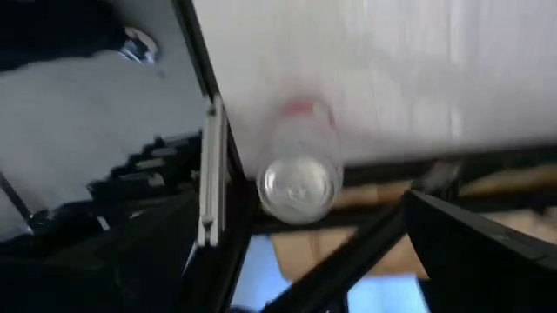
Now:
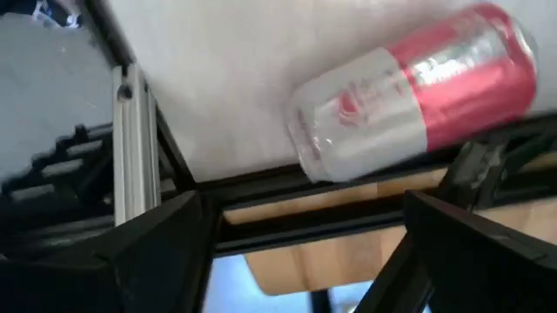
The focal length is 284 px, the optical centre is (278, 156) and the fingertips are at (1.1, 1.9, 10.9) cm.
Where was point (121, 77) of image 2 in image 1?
[210, 102]
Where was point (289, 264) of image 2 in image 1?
[307, 251]
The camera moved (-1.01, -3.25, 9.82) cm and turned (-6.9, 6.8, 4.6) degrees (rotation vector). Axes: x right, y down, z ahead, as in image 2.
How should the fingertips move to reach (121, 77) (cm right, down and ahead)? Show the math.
Match in image 1: (210, 102)
Lens distortion: small
Corrected for the turn = (210, 102) rotated by (6.9, -6.8, -4.6) degrees = (165, 70)
Shift in x = 165 - 121 = 44 px
Pixels from centre = 165 - 278 = -113 px
Depth = (focal length * move right - pixels from centre * move ahead) / shift = (284 * (-1.01) - (-113) * 9.82) / 44 = (-286.84 - (-1109.66)) / 44 = 822.82 / 44 = 18.7 cm
Right of the camera: about -10.5 cm
Down from the camera: about -5.2 cm
Offset = (right, down, depth) - fingertips = (-10.5, -5.2, 18.7) - (1.1, 1.9, 10.9) = (-11.6, -7.1, 7.8) cm
Between the fingers? no
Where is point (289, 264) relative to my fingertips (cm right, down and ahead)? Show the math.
Match in image 1: (307, 251)
Lens distortion: small
Corrected for the turn = (307, 251) rotated by (6.9, -6.8, -4.6) degrees = (279, 213)
Shift in y = 213 - 264 = -51 px
Pixels from centre = 213 - 156 = 57 px
Depth = (focal length * move down - pixels from centre * move ahead) / shift = (284 * (-3.25) - 57 * 9.82) / (-51) = (-923 - 559.74) / (-51) = -1482.74 / (-51) = 29.1 cm
Right of the camera = (x - centre x) * depth / focal length = (289 - 278) * 29.1 / 284 = 1.1 cm
Down from the camera = (y - centre y) * depth / focal length = (264 - 156) * 29.1 / 284 = 11.1 cm
Offset = (right, down, depth) - fingertips = (1.1, 11.1, 29.1) - (1.1, 1.9, 10.9) = (0.0, 9.2, 18.2) cm
Between the fingers? no
